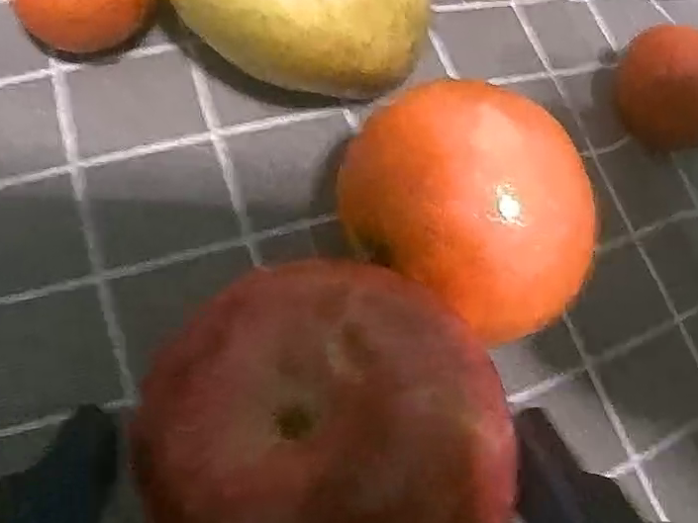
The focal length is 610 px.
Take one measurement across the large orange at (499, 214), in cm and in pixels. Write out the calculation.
Real size ≈ 6.0 cm
Endpoints: (364, 120), (587, 276)
Size in pixels = √((587 - 364)² + (276 - 120)²) = 272 px
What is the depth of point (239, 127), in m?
0.17
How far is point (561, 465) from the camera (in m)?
0.09
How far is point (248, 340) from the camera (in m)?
0.10
